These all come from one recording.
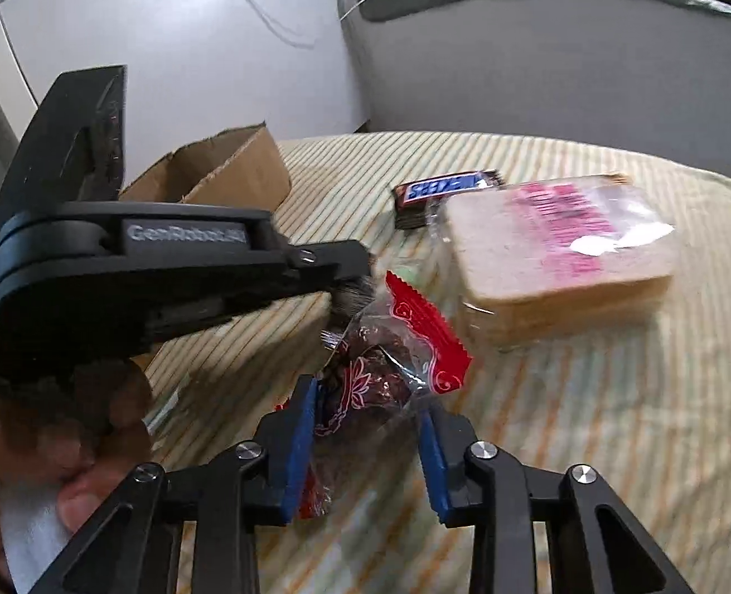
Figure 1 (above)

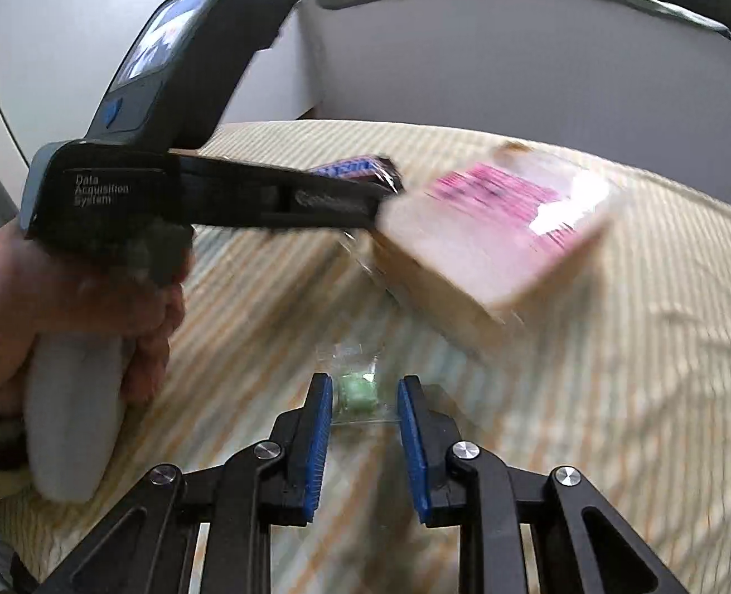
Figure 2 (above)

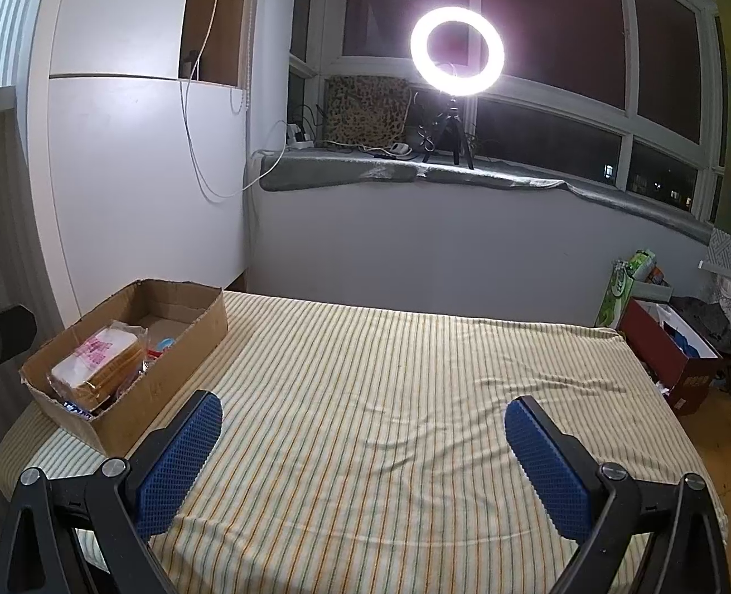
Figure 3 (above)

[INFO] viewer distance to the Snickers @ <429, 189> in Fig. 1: 18.9 cm
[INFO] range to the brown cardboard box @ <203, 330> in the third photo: 35.5 cm
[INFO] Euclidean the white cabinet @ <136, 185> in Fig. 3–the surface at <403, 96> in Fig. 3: 119.6 cm
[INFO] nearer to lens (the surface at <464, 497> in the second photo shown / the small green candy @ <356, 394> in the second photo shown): the surface at <464, 497> in the second photo shown
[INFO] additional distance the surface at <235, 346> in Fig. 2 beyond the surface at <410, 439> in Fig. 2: 6.1 cm
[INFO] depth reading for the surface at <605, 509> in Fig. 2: 4.7 cm
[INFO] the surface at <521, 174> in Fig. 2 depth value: 14.2 cm
